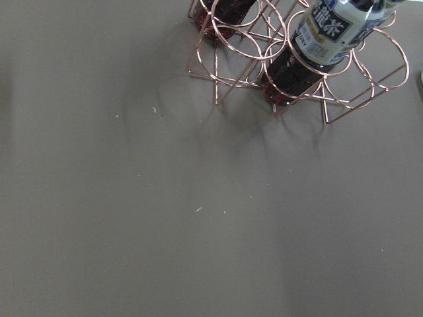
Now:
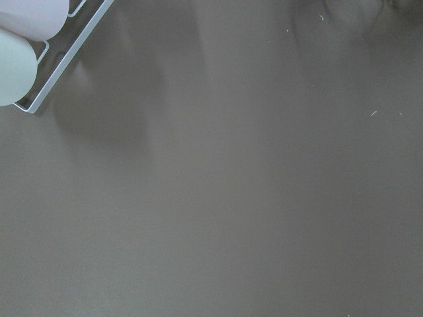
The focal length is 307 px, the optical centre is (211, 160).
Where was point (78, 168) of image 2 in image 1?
out of view
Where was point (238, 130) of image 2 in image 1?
[41, 219]
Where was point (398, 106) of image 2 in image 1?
[222, 204]
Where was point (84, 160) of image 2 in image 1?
out of view
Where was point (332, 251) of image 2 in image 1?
out of view
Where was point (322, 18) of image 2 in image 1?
[155, 110]
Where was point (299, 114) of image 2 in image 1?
[120, 205]
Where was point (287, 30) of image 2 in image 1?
[118, 116]
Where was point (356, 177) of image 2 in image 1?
[176, 279]
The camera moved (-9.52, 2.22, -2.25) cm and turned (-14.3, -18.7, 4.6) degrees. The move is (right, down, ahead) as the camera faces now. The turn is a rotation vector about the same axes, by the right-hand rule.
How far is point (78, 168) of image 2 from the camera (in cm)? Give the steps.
Match in image 1: out of view, so can't triangulate
Depth by eye ≈ 38.7 cm
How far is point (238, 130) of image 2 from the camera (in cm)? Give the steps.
Match in image 1: (41, 219)
Lens distortion: small
Corrected for the turn = (41, 219) rotated by (14.3, 18.7, -4.6) degrees = (159, 147)
Shift in x = 159 − 238 = -79 px
Pixels from centre = 159 − 211 = -52 px
Depth = (focal length × move right − pixels from centre × move ahead) ÷ shift = (307 × (-9.52) − (-52) × (-2.25)) ÷ (-79) = (-2922.64 − 117) ÷ (-79) = -3039.64 ÷ (-79) = 38.5 cm
